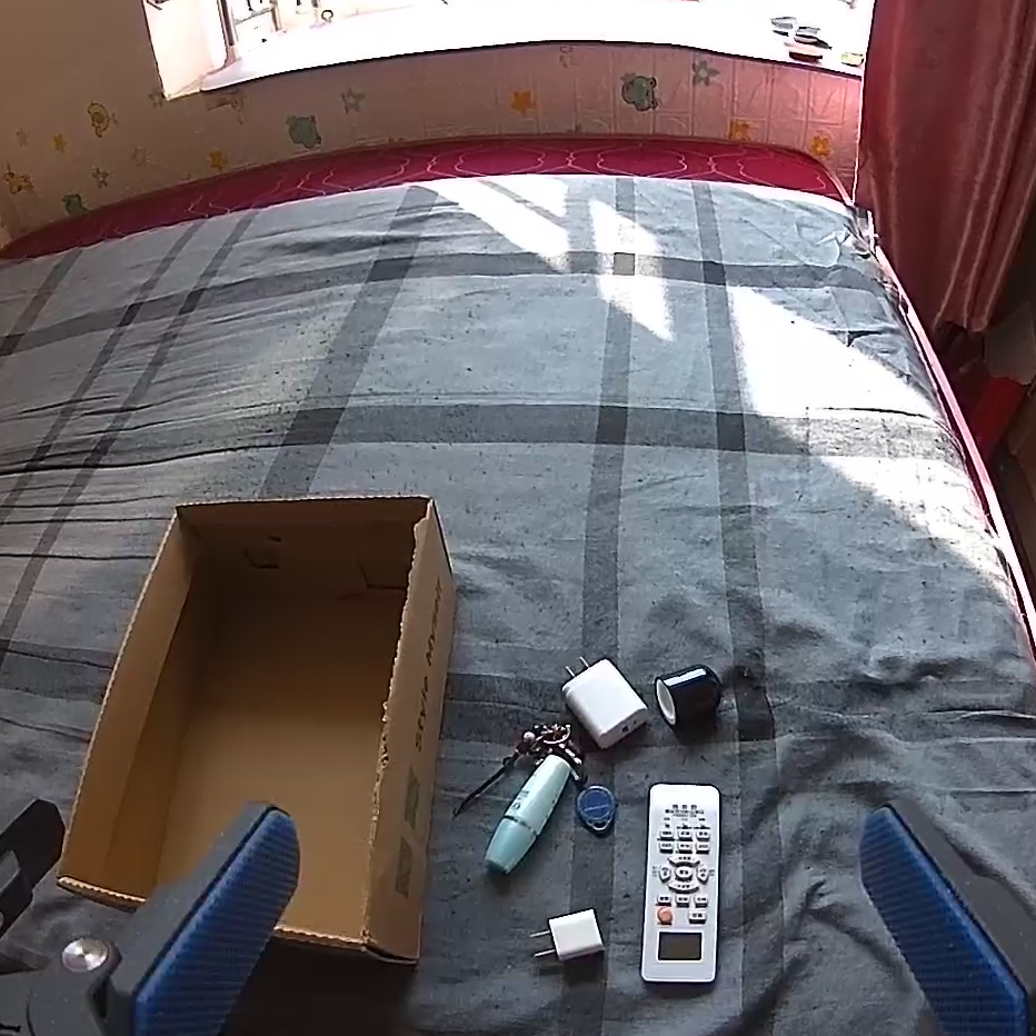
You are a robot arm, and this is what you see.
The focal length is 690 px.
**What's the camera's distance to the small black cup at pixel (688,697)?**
18.8 in

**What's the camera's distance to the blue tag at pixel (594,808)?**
18.0 in

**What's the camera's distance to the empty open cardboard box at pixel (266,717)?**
19.5 in

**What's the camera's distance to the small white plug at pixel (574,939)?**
15.5 in

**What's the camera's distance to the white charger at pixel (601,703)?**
19.1 in

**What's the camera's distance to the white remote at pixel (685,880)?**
16.6 in

